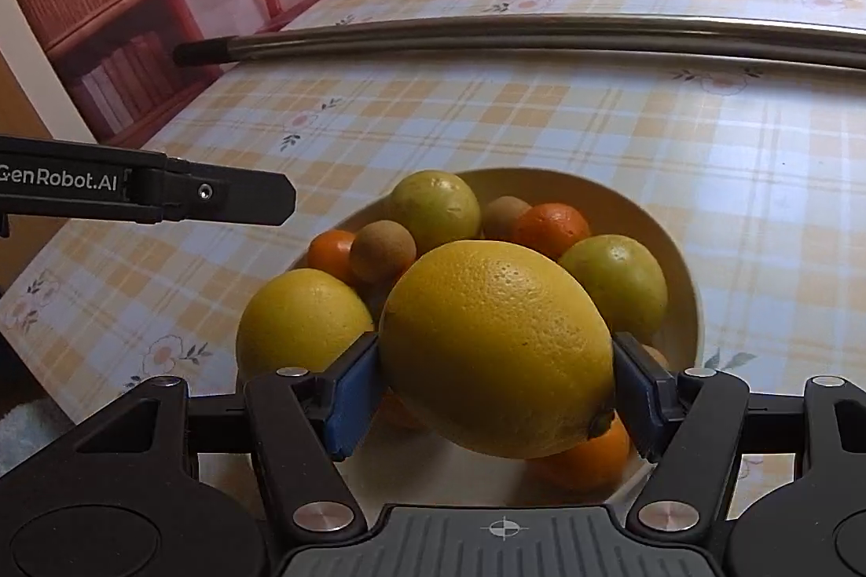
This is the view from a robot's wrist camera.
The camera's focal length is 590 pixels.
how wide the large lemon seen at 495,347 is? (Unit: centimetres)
Approximately 4.8 cm.
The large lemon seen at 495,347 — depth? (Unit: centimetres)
Around 10.9 cm.
